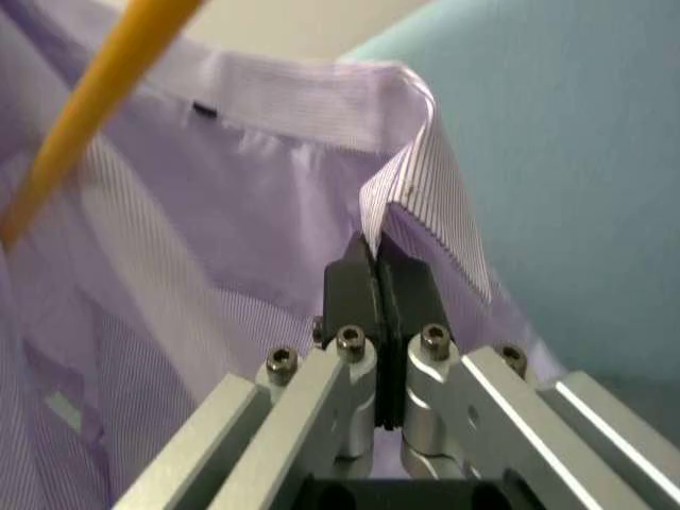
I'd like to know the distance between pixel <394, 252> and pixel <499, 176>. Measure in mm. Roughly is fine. 349 mm.
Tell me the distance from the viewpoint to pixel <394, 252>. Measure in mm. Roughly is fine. 134 mm.
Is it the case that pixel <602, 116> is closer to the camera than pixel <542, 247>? Yes.
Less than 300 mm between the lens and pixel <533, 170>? No.
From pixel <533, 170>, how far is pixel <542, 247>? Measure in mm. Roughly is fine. 73 mm.
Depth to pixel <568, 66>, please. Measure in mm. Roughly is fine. 351 mm.
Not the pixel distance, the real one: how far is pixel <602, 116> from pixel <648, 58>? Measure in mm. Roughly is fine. 46 mm.
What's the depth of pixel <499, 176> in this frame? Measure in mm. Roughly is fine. 425 mm.
